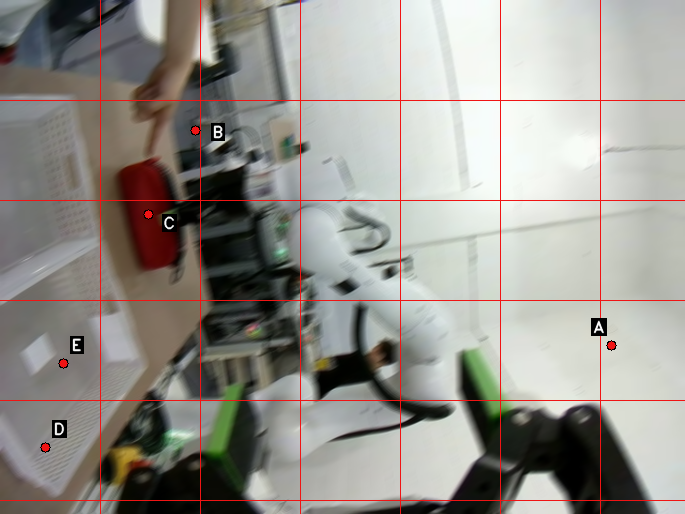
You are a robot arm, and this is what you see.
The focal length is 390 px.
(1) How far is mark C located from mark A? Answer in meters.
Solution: 4.45 m.
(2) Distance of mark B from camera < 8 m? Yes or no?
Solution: Yes.
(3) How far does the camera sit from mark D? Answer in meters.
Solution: 0.35 m.
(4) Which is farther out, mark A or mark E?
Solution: Mark A.
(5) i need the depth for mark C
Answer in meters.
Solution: 0.66 m.
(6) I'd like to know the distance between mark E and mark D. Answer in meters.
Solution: 0.13 m.
